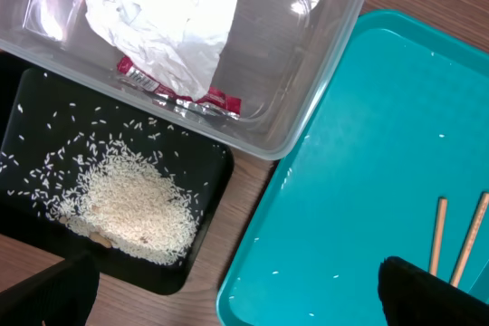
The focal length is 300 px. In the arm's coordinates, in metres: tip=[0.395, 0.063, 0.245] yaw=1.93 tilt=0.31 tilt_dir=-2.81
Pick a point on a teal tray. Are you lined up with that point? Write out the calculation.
Teal tray: pixel (415, 137)
Going straight down, the gripper lands at: (237, 162)
Error right in the picture ≈ 0.201 m
Error up in the picture ≈ 0.032 m
Picture right, in the arm's axes = (cos(yaw), sin(yaw)) = (cos(1.93), sin(1.93)) = (-0.352, 0.936)
Picture up, in the arm's axes = (-sin(yaw), cos(yaw)) = (-0.936, -0.352)
Move = error right × picture right + error up × picture up = 0.201 × (-0.352, 0.936) + 0.032 × (-0.936, -0.352) = (-0.101, 0.177) m
Goal = tip + move = (0.395, 0.063) + (-0.101, 0.177) = (0.294, 0.240) m
Distance to move = √((-0.101)² + 0.177²) = 0.204 m
Lined up (within 0.02 m)? 0.204 ≥ 0.02, so no
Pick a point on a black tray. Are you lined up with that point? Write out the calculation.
Black tray: pixel (0, 212)
Going straight down, the gripper lands at: (237, 162)
Error right in the picture ≈ -0.281 m
Error up in the picture ≈ -0.062 m
Picture right, in the arm's axes = (cos(yaw), sin(yaw)) = (cos(1.93), sin(1.93)) = (-0.352, 0.936)
Picture up, in the arm's axes = (-sin(yaw), cos(yaw)) = (-0.936, -0.352)
Move = error right × picture right + error up × picture up = -0.281 × (-0.352, 0.936) + (-0.062) × (-0.936, -0.352) = (0.157, -0.241) m
Goal = tip + move = (0.395, 0.063) + (0.157, -0.241) = (0.552, -0.178) m
Distance to move = √(0.157² + (-0.241)²) = 0.288 m
Lined up (within 0.02 m)? 0.288 ≥ 0.02, so no
